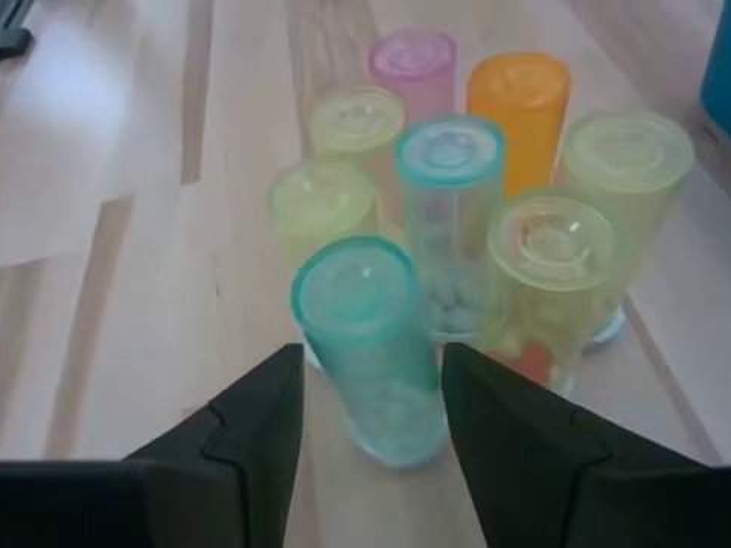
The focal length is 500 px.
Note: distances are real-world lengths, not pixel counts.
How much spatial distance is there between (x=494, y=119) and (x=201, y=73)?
0.631 feet

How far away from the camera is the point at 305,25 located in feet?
0.87

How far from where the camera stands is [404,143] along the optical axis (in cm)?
10.5

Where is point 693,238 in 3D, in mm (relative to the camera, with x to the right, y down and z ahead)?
(99, -11, 157)

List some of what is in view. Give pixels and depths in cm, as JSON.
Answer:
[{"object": "teal cap", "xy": [451, 213], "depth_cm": 10.2}]

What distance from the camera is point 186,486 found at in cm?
4.1

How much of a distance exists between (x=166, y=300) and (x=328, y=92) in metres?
0.12

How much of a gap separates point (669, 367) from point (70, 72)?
31.8cm

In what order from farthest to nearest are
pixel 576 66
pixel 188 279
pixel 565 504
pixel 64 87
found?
pixel 64 87 > pixel 576 66 > pixel 188 279 > pixel 565 504

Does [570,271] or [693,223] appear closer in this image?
[570,271]

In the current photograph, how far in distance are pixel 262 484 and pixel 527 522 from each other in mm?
39

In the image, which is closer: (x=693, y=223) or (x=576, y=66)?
(x=693, y=223)

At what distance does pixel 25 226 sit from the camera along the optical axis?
0.648 ft

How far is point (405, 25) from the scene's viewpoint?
252mm

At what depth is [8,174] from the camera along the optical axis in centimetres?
22.1

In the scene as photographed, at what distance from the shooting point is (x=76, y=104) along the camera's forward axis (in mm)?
250

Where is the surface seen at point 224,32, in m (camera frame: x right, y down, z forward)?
(-0.080, -0.136, 0.274)

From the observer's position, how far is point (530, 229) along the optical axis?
0.309 ft
